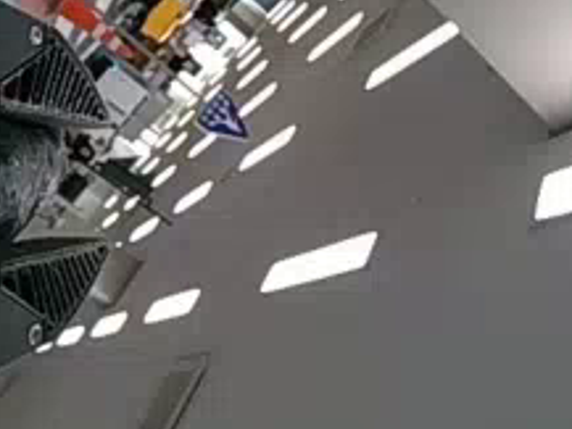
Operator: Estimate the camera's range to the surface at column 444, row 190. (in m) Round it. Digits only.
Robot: 3.2
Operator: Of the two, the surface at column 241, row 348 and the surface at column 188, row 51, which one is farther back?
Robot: surface at column 188, row 51
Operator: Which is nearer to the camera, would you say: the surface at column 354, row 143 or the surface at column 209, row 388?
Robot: surface at column 209, row 388
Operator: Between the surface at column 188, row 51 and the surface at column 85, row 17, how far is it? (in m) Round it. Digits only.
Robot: 5.1
